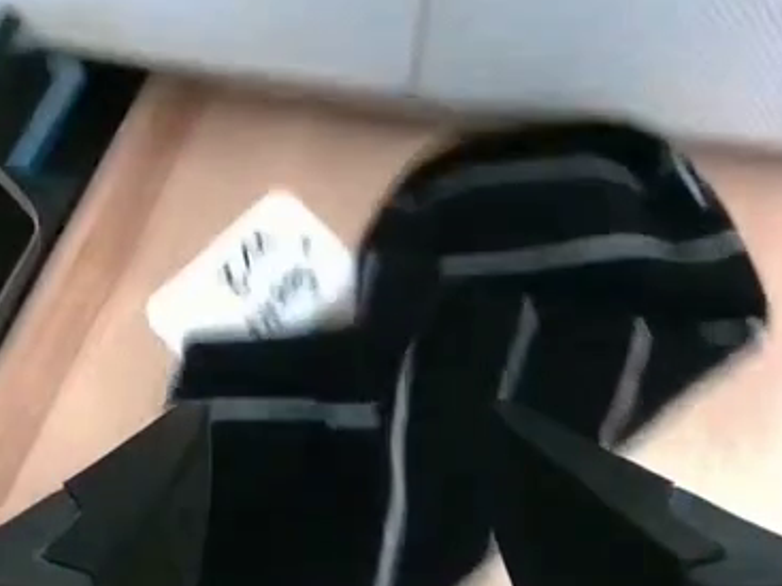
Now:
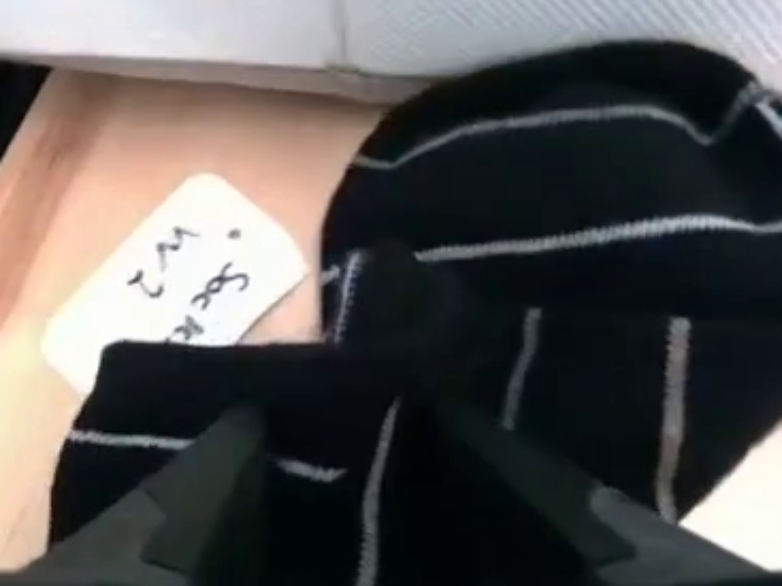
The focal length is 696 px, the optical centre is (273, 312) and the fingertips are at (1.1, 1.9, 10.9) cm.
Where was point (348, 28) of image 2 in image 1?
[421, 65]
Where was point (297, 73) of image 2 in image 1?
[369, 96]
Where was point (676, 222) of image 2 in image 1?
[626, 253]
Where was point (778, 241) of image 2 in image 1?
[691, 268]
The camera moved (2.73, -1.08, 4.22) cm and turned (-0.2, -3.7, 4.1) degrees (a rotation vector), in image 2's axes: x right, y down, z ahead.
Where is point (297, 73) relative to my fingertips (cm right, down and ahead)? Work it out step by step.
Same point in image 1: (369, 96)
Lens distortion: small
With the camera's turn undone = (369, 96) rotated by (0.2, 3.7, -4.1) degrees = (399, 83)
Shift in x = 399 − 297 = 102 px
Pixels from centre = 399 − 273 = 126 px
Depth = (focal length × move right − pixels from centre × move ahead) ÷ shift = (696 × 2.73 − 126 × 4.22) ÷ 102 = (1900.08 − 531.72) ÷ 102 = 1368.36 ÷ 102 = 13.4 cm
Right of the camera = (x − centre x) × depth ÷ focal length = (297 − 273) × 13.4 ÷ 696 = 0.5 cm
Down from the camera = (y − centre y) × depth ÷ focal length = (73 − 312) × 13.4 ÷ 696 = -4.6 cm
From the fingertips = (right, down, depth) − fingertips = (0.5, -4.6, 13.4) − (1.1, 1.9, 10.9) = (-0.6, -6.5, 2.5) cm
Would closing now pinch that exact spot? no
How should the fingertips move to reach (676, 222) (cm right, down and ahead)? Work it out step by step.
Same point in image 1: (626, 253)
Lens distortion: small
With the camera's turn undone = (626, 253) rotated by (0.2, 3.7, -4.1) degrees = (679, 221)
Shift in x = 679 − 676 = 3 px, too small to triangulate
Estimated depth ≈ 10.0 cm
Right of the camera = (x − centre x) × depth ÷ focal length = (676 − 273) × 10.0 ÷ 696 = 5.8 cm
Down from the camera = (y − centre y) × depth ÷ focal length = (222 − 312) × 10.0 ÷ 696 = -1.3 cm
From the fingertips = (right, down, depth) − fingertips = (5.8, -1.3, 10.0) − (1.1, 1.9, 10.9) = (4.7, -3.2, -0.9) cm
Would closing now pinch that exact spot? no
